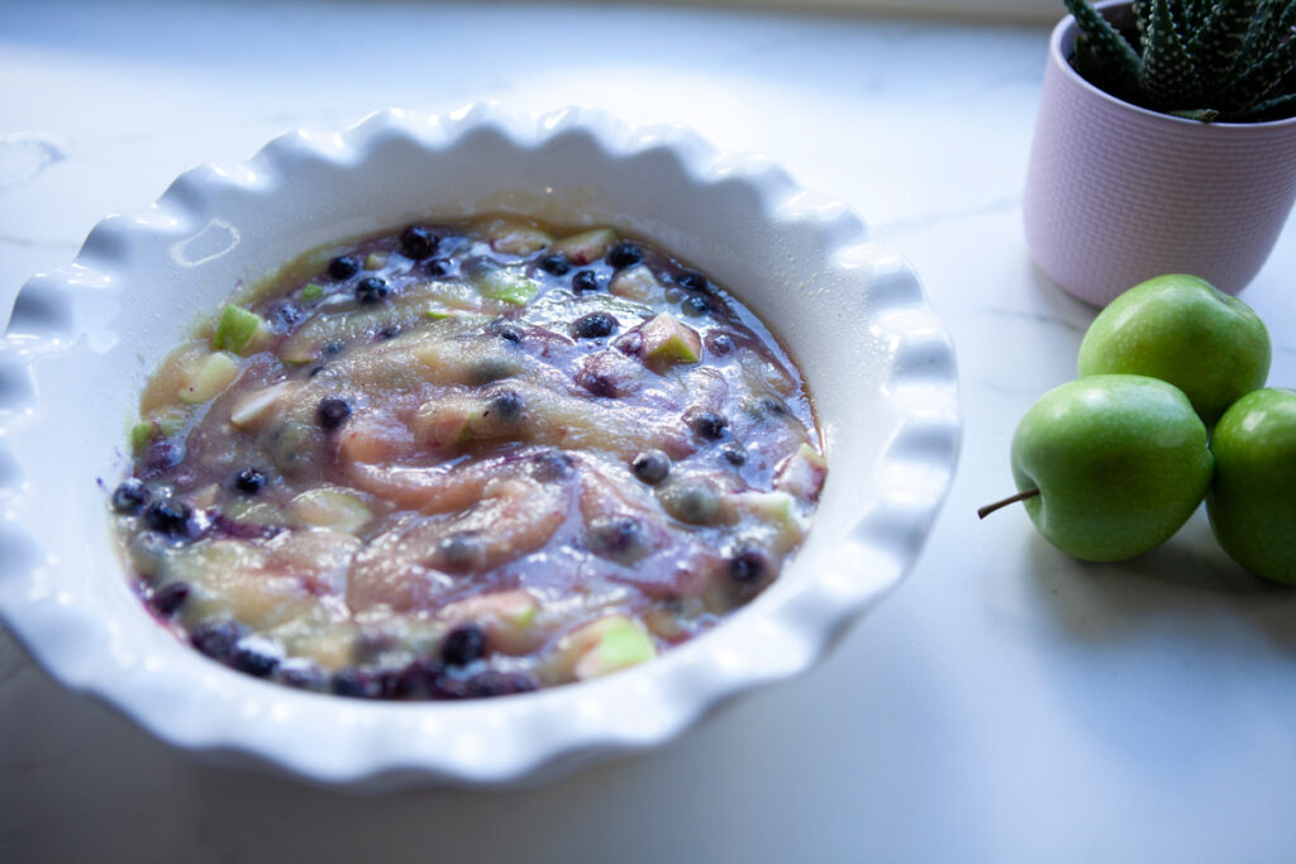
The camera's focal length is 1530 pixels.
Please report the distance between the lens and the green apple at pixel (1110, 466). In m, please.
0.439
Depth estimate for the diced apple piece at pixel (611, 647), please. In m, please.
0.402
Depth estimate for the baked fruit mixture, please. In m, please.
0.459
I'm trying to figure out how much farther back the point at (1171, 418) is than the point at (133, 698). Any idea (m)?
0.077
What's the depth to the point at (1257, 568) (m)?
0.457
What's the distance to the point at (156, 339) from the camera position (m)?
0.485
